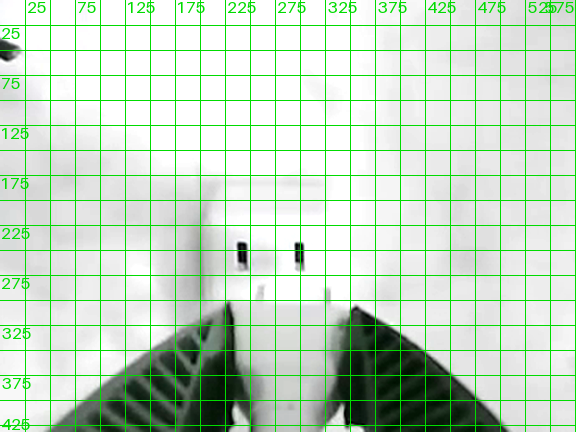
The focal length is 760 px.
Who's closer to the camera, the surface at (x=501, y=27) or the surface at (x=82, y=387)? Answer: the surface at (x=501, y=27)
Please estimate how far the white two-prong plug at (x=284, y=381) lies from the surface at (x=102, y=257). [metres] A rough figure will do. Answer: 0.08 m
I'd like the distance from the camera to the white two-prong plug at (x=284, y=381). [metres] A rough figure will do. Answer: 0.12 m
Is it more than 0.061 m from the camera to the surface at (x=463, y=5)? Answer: yes
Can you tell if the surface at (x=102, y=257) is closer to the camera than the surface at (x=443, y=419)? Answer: no
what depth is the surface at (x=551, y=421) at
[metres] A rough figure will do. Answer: 0.20 m
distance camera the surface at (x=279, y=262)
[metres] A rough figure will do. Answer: 0.17 m
